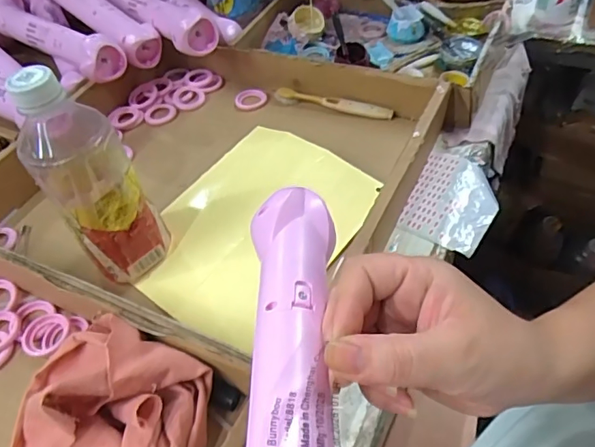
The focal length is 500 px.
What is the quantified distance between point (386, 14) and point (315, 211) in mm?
468

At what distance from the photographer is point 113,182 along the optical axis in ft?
1.188

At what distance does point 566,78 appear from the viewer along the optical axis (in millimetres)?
843

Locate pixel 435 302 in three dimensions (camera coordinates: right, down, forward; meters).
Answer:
(0.063, 0.036, 0.225)

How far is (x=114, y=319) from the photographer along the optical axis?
13.77 inches

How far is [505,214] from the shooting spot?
90.7cm

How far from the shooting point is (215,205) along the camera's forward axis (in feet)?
1.530

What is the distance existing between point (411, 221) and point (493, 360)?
0.248 m

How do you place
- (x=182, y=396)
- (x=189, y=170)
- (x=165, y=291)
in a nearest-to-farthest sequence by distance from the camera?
(x=182, y=396), (x=165, y=291), (x=189, y=170)

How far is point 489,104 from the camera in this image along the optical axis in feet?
1.785

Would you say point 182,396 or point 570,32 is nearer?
point 182,396

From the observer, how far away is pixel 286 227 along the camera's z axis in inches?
10.83

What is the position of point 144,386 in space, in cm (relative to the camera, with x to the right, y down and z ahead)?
(-9.7, 10.3, 31.7)

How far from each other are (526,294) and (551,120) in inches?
13.20

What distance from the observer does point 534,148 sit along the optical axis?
858 mm

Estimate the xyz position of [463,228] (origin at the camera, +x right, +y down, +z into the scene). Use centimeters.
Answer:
(14.7, 0.5, 44.1)

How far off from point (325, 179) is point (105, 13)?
13.31 inches

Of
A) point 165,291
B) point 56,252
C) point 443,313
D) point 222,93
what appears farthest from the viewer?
point 222,93

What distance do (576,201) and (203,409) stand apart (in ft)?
2.509

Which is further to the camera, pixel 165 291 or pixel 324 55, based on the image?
pixel 324 55

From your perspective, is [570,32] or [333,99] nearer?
[333,99]

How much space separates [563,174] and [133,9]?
70.3cm

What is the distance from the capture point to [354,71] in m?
0.529
